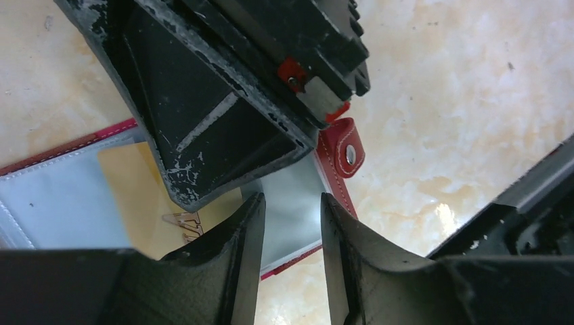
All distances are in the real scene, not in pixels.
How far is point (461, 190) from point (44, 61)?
0.253m

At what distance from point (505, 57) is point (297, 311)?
0.228 meters

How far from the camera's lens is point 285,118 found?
71 mm

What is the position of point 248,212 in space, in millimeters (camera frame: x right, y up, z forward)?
(-17, -19, 113)

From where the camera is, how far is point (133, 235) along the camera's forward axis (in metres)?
0.131

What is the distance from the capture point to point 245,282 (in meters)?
0.088

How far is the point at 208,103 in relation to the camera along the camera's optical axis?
0.280 ft

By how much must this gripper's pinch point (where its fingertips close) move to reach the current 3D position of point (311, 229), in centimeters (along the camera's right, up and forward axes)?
(1.1, -1.9, 1.6)

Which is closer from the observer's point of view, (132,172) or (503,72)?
(132,172)

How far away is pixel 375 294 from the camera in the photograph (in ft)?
0.171

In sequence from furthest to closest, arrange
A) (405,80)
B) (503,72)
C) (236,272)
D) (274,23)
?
(503,72)
(405,80)
(236,272)
(274,23)

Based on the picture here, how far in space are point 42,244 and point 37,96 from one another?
0.062 m

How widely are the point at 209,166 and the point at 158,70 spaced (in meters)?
0.035

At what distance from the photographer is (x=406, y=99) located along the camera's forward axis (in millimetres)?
185

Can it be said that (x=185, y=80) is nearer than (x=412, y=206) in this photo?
Yes

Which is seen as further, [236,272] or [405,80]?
[405,80]

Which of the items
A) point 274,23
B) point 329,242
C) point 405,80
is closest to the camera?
point 274,23

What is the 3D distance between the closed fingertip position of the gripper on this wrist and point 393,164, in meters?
0.078

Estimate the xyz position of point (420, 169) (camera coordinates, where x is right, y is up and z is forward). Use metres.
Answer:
(0.087, -0.005, 0.196)

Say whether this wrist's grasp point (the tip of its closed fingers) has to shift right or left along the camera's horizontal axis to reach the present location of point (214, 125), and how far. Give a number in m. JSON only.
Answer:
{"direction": "left", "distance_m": 0.024}

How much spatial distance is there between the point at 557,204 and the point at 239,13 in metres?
0.296

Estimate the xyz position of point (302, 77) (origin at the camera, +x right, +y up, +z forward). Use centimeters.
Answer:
(0.2, 1.9, 6.4)

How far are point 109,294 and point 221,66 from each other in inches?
1.93

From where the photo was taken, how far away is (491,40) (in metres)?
0.204

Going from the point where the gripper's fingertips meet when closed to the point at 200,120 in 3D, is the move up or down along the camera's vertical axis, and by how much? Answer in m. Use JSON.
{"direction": "up", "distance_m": 0.032}

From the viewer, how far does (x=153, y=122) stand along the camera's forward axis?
0.099 metres

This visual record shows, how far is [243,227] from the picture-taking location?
9.7 cm
